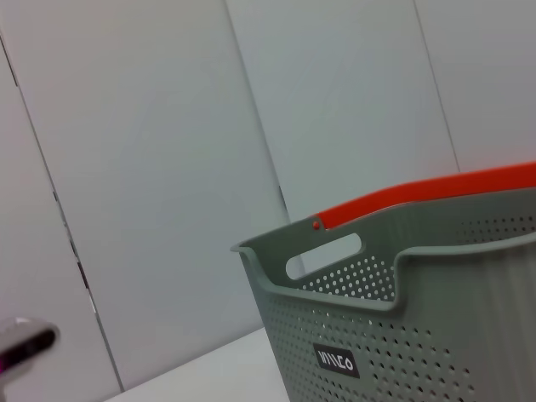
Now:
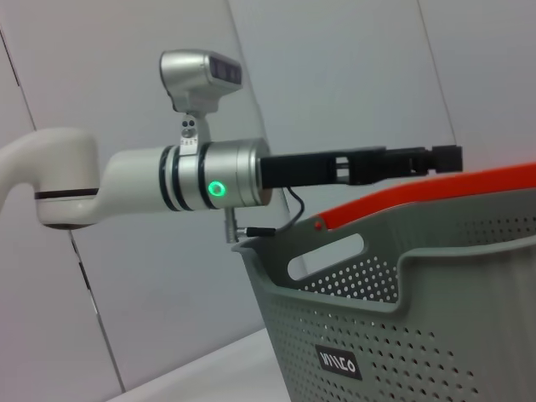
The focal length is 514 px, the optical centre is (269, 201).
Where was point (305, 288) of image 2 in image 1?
[303, 287]
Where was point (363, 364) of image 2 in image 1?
[361, 362]
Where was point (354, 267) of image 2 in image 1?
[351, 266]
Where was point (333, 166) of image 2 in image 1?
moved
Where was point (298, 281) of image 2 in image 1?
[296, 280]
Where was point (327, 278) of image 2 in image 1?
[324, 278]
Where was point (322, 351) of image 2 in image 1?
[319, 349]
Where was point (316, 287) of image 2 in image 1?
[314, 286]
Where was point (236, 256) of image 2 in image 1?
[235, 256]
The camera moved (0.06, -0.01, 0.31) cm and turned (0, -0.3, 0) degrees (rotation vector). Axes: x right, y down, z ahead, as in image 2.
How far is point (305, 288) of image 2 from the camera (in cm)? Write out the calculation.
In image 1: (303, 287)
Lens distortion: small
Corrected for the turn = (303, 287) rotated by (0, 0.3, 0) degrees = (306, 287)
Disparity in x = 306 - 305 = 1 px, too small to triangulate
Depth ≈ 59.7 cm
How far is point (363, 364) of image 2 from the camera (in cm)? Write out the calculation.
In image 1: (361, 362)
Lens distortion: small
Corrected for the turn = (361, 362) rotated by (0, 0.3, 0) degrees = (364, 362)
Disparity in y = 362 - 364 = -2 px, too small to triangulate
Depth ≈ 37.3 cm
